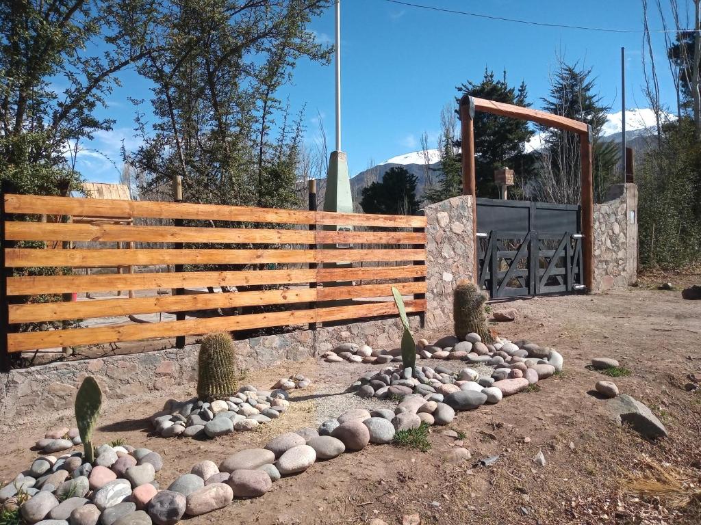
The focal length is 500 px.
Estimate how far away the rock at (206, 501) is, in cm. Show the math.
Opposite edges: (185, 506), (233, 491)
Physical size: about 26.4 cm
Size in the image = sqrt((233 - 185)^2 + (506 - 491)^2) = 50 px
Depth = focal length * physical size / size in the image = 500 * 26.4 / 50 = 264.0 cm
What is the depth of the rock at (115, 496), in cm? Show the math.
Opposite edges: (94, 503), (130, 483)
Physical size: about 22.3 cm
Size in the image = sqrt((130 - 94)^2 + (503 - 483)^2) = 41 px
Depth = focal length * physical size / size in the image = 500 * 22.3 / 41 = 272.0 cm
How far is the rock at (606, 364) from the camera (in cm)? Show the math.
Opposite edges: (590, 363), (619, 363)
Physical size: about 29.4 cm
Size in the image = 619 - 590 = 29 px
Depth = focal length * physical size / size in the image = 500 * 29.4 / 29 = 506.9 cm
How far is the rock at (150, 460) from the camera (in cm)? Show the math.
Opposite edges: (142, 457), (162, 467)
Physical size: about 14.3 cm
Size in the image = sqrt((162 - 142)^2 + (467 - 457)^2) = 22 px
Depth = focal length * physical size / size in the image = 500 * 14.3 / 22 = 325.0 cm
